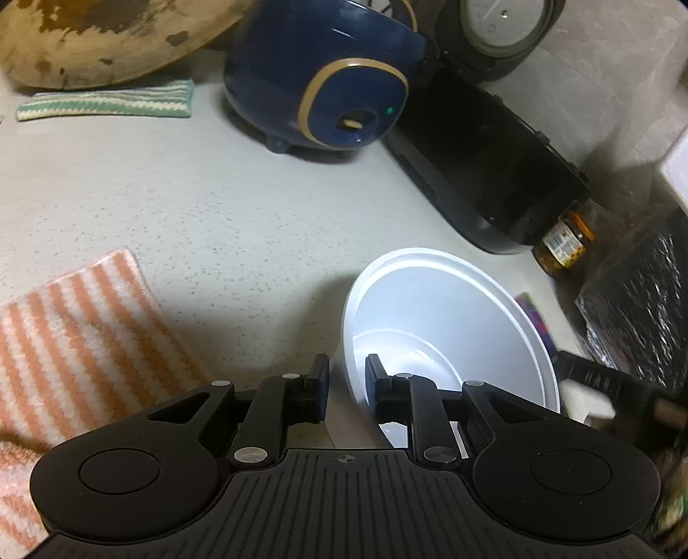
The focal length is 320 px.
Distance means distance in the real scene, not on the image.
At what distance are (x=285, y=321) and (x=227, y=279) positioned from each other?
4.9 cm

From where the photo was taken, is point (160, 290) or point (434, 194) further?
point (434, 194)

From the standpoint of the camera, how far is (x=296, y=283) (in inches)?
9.08

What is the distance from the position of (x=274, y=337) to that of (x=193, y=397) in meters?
0.12

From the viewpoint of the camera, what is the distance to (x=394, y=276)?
17.7 centimetres

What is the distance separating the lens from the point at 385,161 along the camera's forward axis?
0.43m

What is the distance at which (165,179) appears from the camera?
0.23 metres

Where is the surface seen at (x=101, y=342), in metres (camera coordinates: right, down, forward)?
(-0.132, 0.031, 0.131)

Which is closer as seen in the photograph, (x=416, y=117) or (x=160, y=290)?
(x=160, y=290)

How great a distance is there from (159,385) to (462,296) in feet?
0.61

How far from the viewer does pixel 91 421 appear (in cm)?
10.5

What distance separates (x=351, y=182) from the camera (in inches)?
13.99

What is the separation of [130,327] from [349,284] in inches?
6.51

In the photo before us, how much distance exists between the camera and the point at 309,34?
8.41 inches

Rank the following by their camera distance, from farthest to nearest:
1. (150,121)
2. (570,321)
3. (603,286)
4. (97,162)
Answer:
1. (570,321)
2. (603,286)
3. (150,121)
4. (97,162)

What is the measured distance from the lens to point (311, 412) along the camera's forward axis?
0.10m

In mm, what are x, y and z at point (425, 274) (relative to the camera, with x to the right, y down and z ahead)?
(46, -6, 188)

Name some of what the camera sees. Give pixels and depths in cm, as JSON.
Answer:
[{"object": "white plastic bowl", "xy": [452, 327], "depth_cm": 20.8}, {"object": "orange lid", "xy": [581, 225], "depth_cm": 42.8}, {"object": "blue round appliance", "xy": [318, 82], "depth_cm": 23.7}, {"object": "black cooker", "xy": [486, 172], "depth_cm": 33.8}, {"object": "orange-striped cloth", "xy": [82, 340], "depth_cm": 12.4}]
